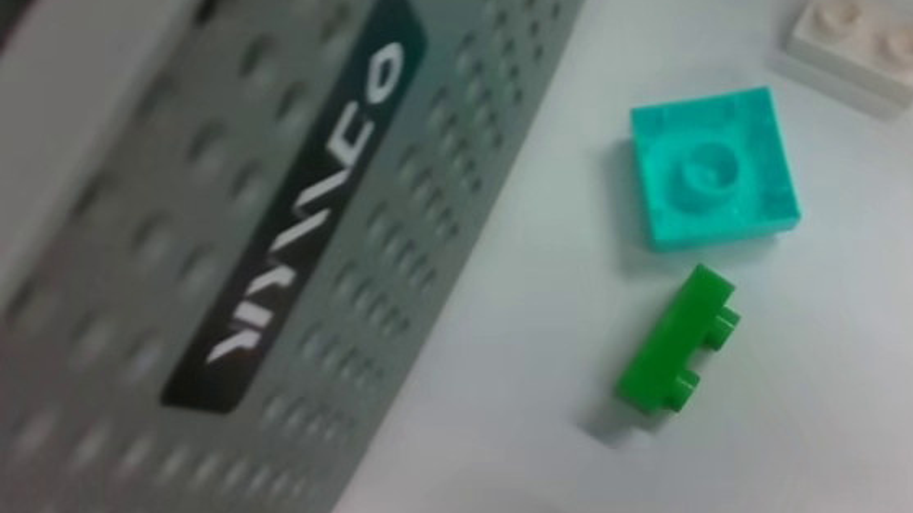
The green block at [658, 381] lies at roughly 20 centimeters from the camera.
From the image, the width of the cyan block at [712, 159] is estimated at 3 centimeters.
